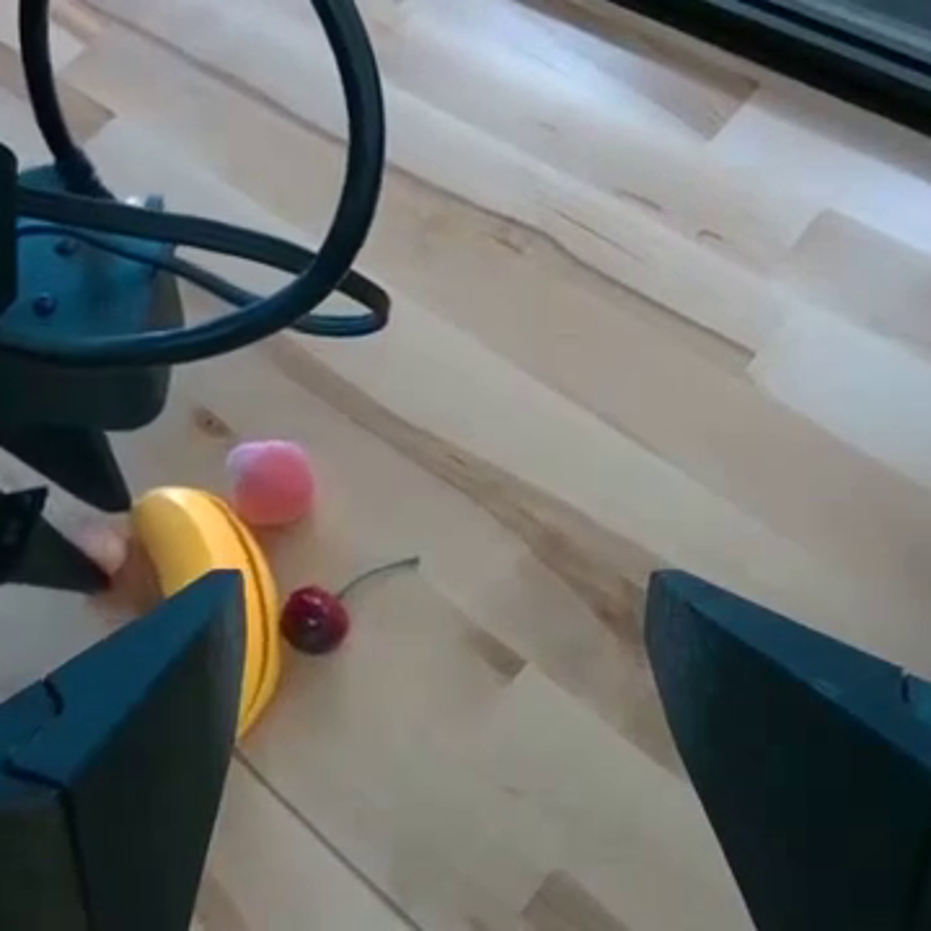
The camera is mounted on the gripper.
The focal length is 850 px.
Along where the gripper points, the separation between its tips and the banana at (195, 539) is 16.6 centimeters.
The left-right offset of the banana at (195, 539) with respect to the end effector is 7.7 centimeters left.
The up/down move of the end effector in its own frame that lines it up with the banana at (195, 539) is 7.0 centimeters down.
